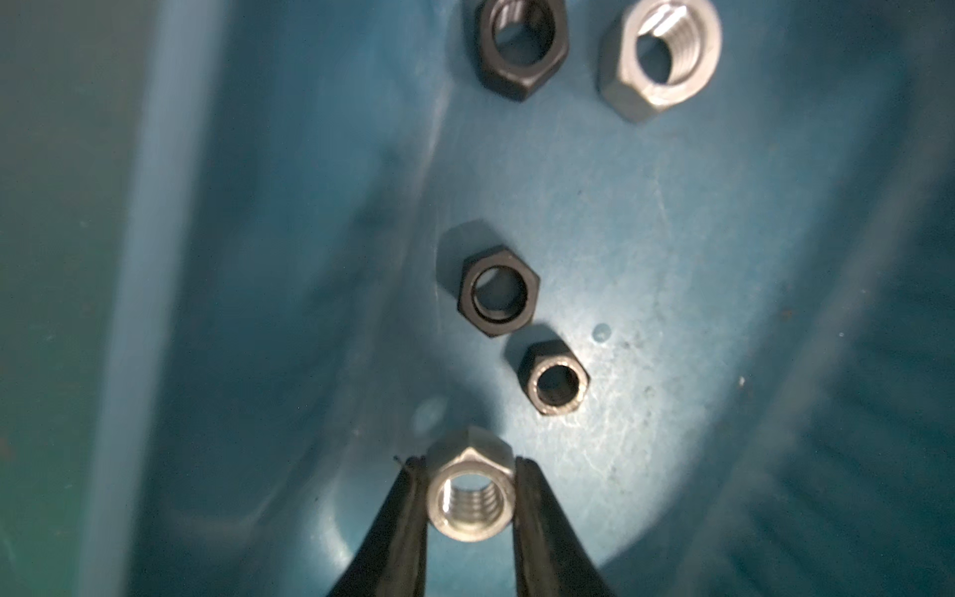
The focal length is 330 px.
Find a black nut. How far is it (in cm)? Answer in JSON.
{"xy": [495, 320], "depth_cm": 9.1}
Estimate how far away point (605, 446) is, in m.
0.110
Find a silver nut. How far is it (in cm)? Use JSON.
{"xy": [681, 21], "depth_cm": 7.9}
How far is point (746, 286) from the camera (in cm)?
10.2
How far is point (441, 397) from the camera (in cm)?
10.4
